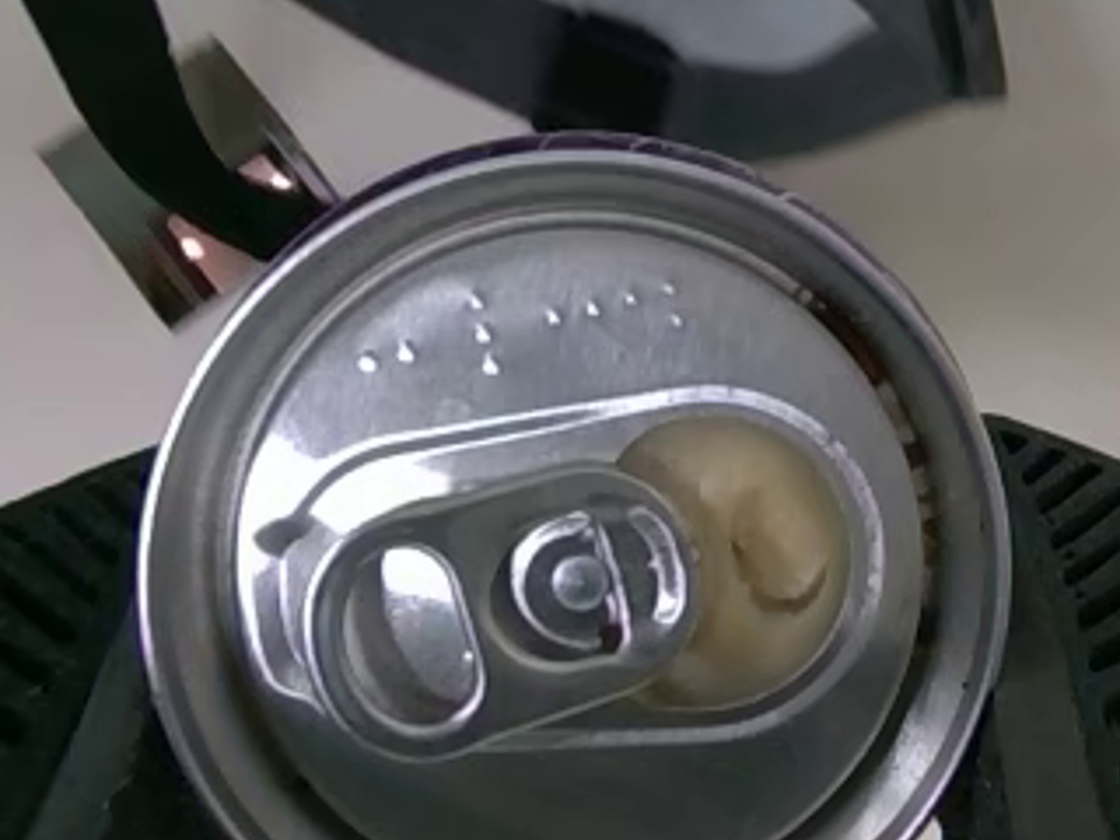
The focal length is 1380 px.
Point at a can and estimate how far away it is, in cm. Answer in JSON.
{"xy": [579, 551], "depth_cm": 8.5}
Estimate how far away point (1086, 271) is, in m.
0.382
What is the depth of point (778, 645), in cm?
8.8
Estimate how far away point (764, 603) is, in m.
0.088
